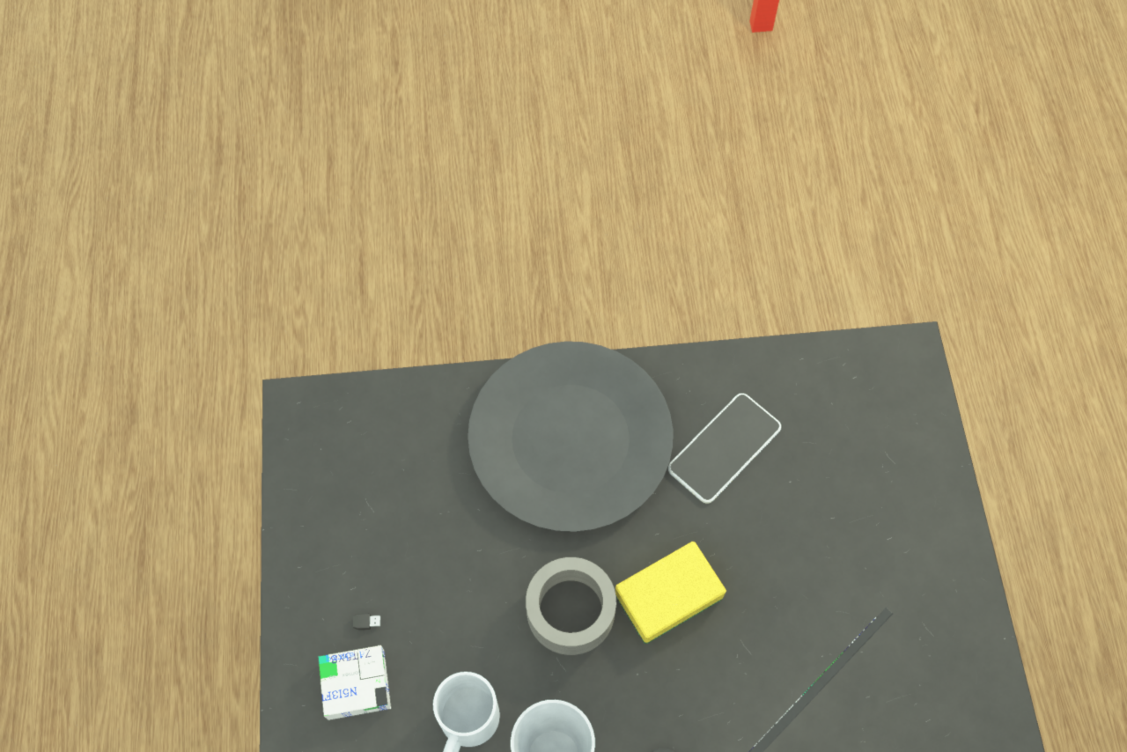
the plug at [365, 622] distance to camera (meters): 1.49
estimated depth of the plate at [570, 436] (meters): 1.60
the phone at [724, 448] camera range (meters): 1.58
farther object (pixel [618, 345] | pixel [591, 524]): pixel [618, 345]
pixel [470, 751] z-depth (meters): 1.43
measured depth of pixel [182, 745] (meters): 2.18
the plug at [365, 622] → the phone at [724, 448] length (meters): 0.50
